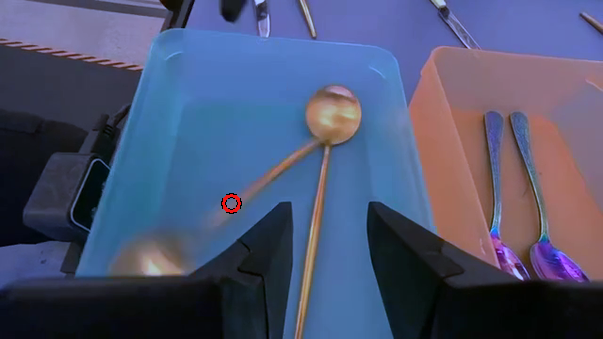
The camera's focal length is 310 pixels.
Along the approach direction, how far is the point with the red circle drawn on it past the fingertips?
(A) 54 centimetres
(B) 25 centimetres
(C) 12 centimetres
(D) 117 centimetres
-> (C) 12 centimetres
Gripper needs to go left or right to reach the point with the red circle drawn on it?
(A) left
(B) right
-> (A) left
